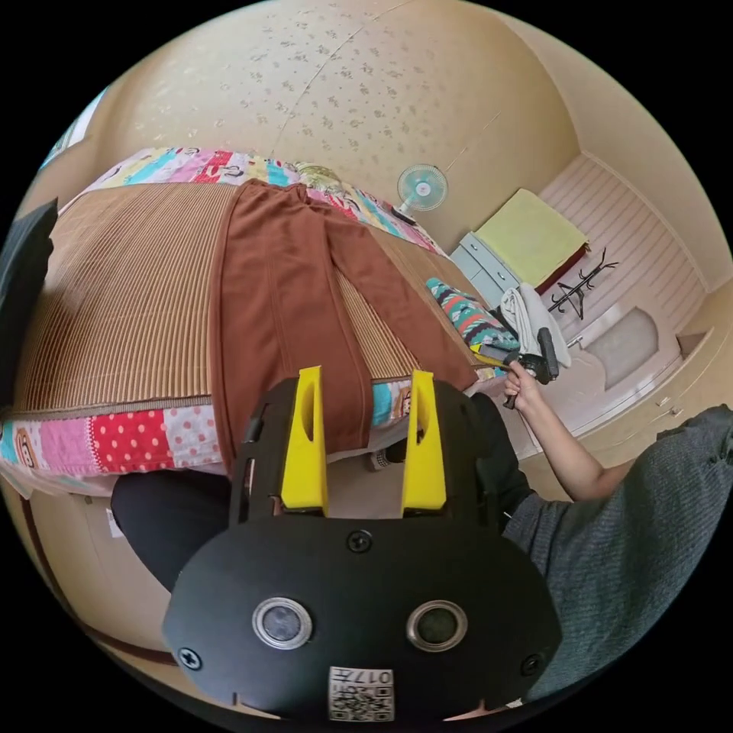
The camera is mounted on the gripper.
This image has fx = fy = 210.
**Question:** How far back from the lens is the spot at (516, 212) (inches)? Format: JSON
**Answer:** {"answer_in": 69.5}

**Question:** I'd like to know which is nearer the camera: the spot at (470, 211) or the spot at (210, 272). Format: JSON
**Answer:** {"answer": "spot at (210, 272)"}

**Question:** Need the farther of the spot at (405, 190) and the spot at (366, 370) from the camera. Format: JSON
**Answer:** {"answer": "spot at (405, 190)"}

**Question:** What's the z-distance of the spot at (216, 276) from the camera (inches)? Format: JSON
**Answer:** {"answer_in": 12.9}

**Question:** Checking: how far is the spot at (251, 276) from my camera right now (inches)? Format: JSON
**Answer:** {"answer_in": 14.8}

